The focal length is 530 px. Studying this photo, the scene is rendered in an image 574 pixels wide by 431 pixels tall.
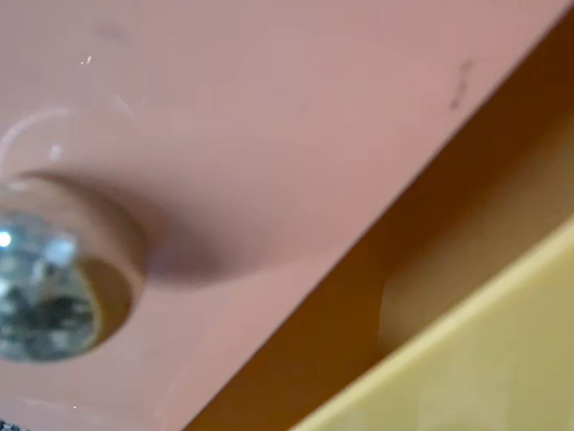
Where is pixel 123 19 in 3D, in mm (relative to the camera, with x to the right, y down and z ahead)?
(-17, -20, 72)

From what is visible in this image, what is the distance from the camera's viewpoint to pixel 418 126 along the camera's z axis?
64 millimetres

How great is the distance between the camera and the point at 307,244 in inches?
3.33

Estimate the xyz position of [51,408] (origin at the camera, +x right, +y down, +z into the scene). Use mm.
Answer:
(-53, 44, 147)

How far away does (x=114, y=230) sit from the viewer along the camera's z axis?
0.087 metres

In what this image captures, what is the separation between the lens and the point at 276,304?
97 mm

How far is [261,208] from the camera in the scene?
0.082 meters

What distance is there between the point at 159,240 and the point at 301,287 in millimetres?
22

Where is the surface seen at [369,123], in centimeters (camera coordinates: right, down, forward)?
(1.0, -1.1, 6.7)

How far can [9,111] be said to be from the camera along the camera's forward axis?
86mm

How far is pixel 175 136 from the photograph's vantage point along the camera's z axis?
0.080 meters

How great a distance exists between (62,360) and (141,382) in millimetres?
43

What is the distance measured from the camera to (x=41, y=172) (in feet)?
0.299

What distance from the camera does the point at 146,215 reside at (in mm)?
91
